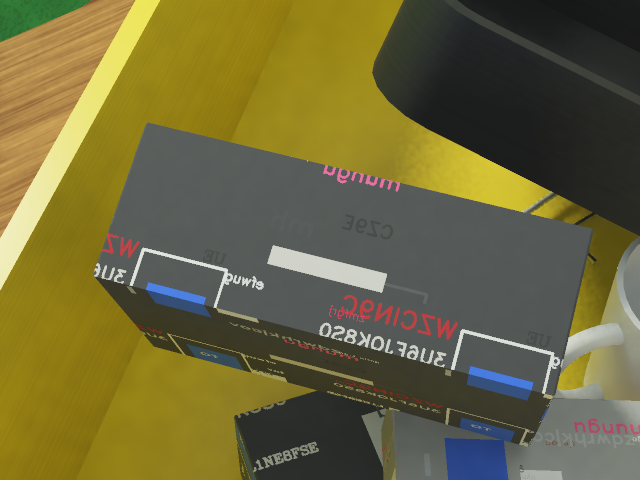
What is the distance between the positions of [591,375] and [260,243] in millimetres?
242

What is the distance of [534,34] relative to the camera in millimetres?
656

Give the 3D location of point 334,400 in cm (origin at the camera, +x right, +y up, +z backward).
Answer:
(0.7, -7.2, -57.3)

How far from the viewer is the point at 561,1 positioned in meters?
0.69

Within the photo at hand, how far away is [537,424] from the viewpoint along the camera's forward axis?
475 millimetres

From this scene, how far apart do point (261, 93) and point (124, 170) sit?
0.20 meters

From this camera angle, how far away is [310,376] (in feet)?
1.68

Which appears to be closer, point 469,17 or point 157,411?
point 469,17

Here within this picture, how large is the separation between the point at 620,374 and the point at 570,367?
65 mm

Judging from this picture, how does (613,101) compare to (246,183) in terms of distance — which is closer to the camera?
(246,183)

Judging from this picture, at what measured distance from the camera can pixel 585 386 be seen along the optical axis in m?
0.62

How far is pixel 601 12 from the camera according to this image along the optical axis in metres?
0.68

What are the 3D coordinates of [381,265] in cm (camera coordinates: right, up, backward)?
(2.1, -0.9, -44.3)

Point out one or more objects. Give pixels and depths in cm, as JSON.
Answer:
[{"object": "box", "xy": [345, 281], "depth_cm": 44.2}]

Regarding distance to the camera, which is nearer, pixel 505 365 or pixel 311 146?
pixel 505 365

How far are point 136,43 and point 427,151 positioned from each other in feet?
0.77

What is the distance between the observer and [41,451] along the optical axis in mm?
559

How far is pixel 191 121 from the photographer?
26.07 inches
